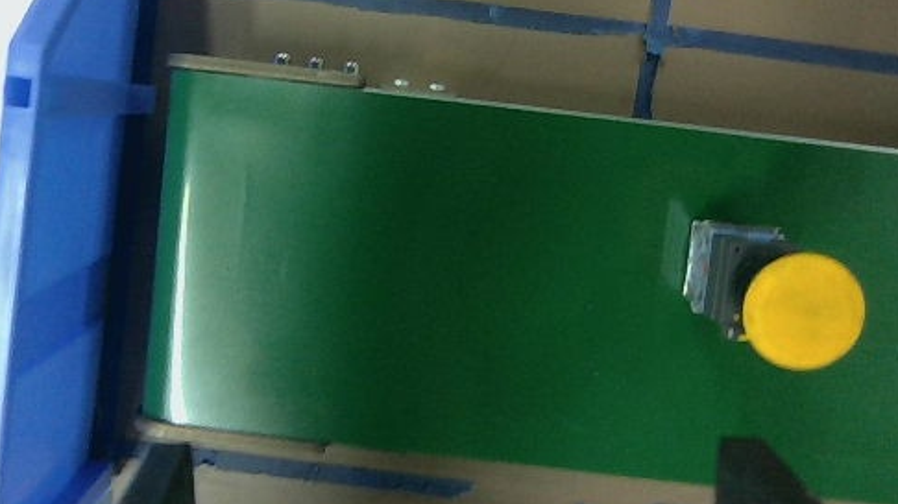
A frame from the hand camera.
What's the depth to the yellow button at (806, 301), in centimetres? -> Maybe 29 centimetres.
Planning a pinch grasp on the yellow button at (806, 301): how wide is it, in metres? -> Something like 0.04 metres.
